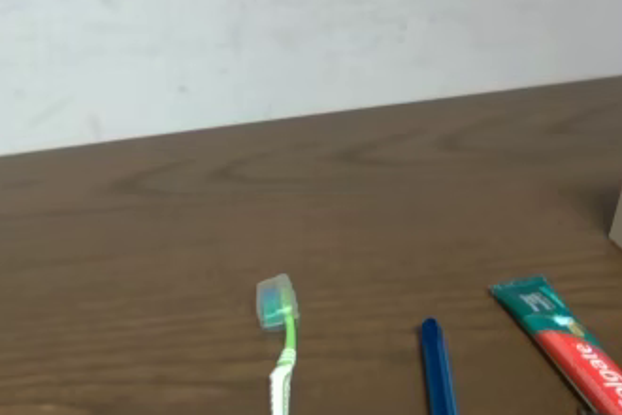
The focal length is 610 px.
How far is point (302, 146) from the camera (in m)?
0.57
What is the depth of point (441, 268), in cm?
39.9
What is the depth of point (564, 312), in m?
0.33
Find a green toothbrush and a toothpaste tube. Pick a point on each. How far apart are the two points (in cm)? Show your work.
Green toothbrush: at (276, 291), depth ≈ 37.3 cm
Toothpaste tube: at (526, 297), depth ≈ 35.1 cm
Gap across the image ≈ 14.3 cm
Depth gap = 37.3 − 35.1 = 2.2 cm
Straight-line distance = √(gap across the image² + depth gap²) = √(14.3² + 2.2²) = 14.5 cm
